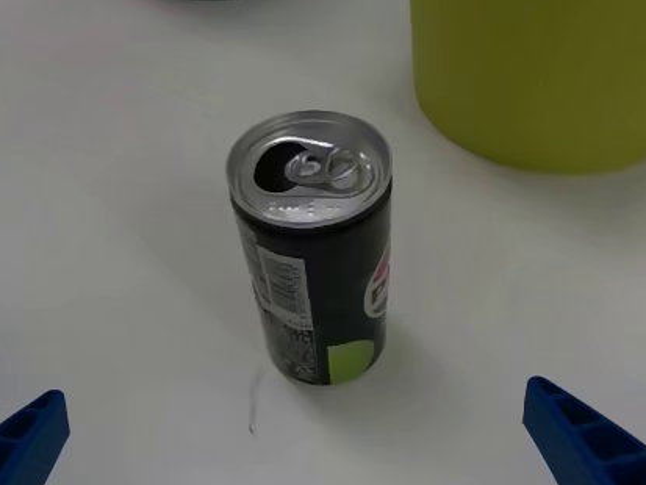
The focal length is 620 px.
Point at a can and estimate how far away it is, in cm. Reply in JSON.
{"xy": [313, 215], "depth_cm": 18.1}
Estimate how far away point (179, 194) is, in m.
0.33
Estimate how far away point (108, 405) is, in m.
0.24
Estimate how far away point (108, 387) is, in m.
0.25
